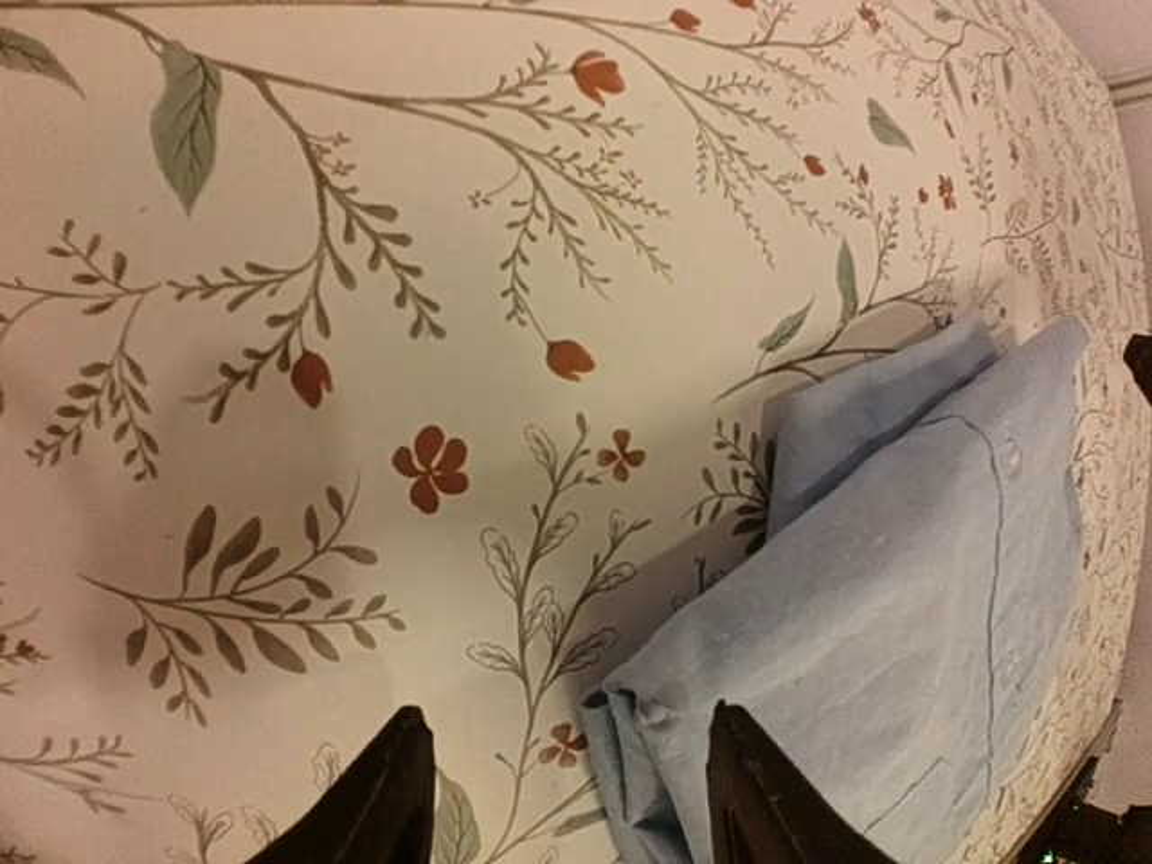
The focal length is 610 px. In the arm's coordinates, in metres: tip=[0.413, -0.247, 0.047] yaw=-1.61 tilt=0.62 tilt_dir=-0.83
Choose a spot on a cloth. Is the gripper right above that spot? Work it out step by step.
Cloth: pixel (886, 724)
Where the gripper would land: (487, 649)
Gap right in the image: about 0.093 m
Gap up in the image: about -0.029 m
Image right, in the arm's axes = (cos(yaw), sin(yaw)) = (cos(-1.61), sin(-1.61)) = (-0.039, -0.999)
Image up, in the arm's axes = (-sin(yaw), cos(yaw)) = (0.999, -0.039)
Move = gap right * image right + gap up * image up = 0.093 * (-0.039, -0.999) + (-0.029) * (0.999, -0.039) = (-0.033, -0.092) m
New position = tip + move = (0.413, -0.247) + (-0.033, -0.092) = (0.380, -0.339) m
Length of the move = sqrt((-0.033)^2 + (-0.092)^2) = 0.098 m
Lined up (within 0.02 m)? 0.098 >= 0.02, so no
